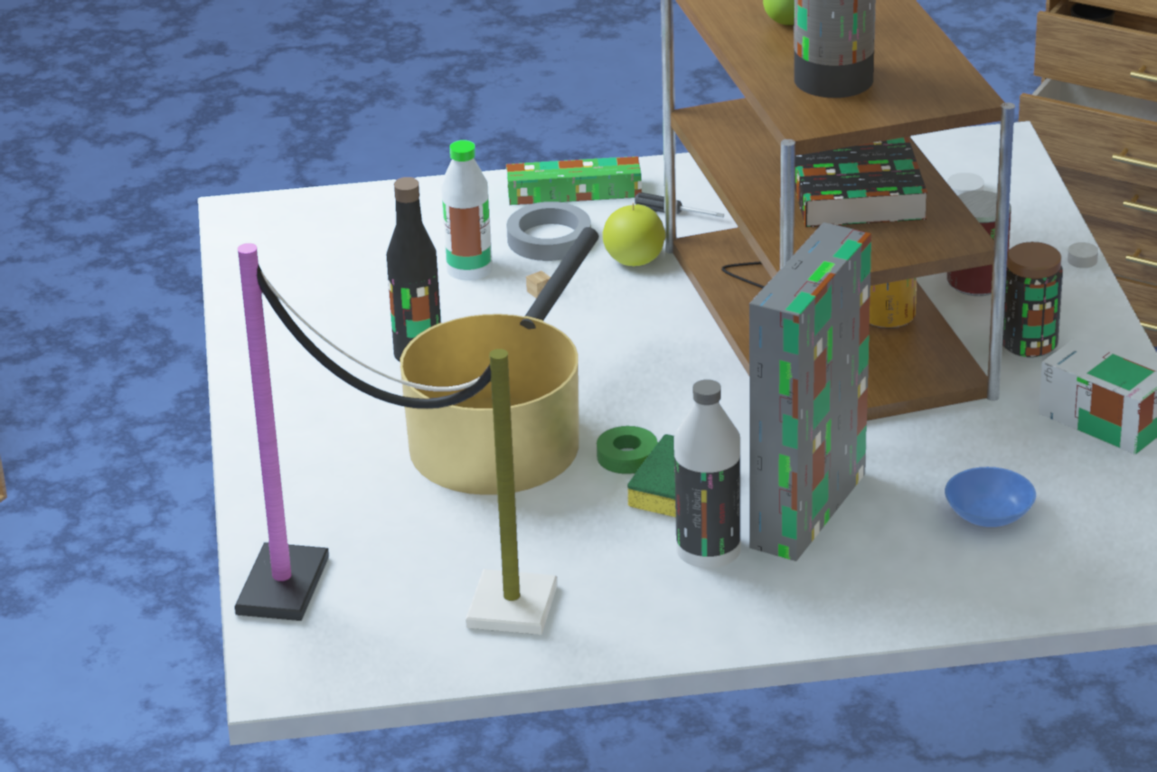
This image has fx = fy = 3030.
What's the z-distance of the spot at pixel 762,498 from the camera (metres)? 3.22
What depth does the camera see the bottle at 466,216 at (metres)? 3.70
Give the 3D distance separating the spot at pixel 91,61 and the bottle at 466,216. (Unit: metres) 2.70
Which one is closer to the lens, the spot at pixel 91,61 or the spot at pixel 1125,435, in this image? spot at pixel 1125,435
What's the distance from my viewpoint to the spot at pixel 31,383 (metres)? 5.20
Range to the book at 860,184 (metres)? 3.45
For this image, determine the depth of the spot at pixel 789,449. (Unit: metres) 3.16
In this image, is the spot at pixel 1018,516 over 2 metres away from the camera? Reply YES or NO. YES
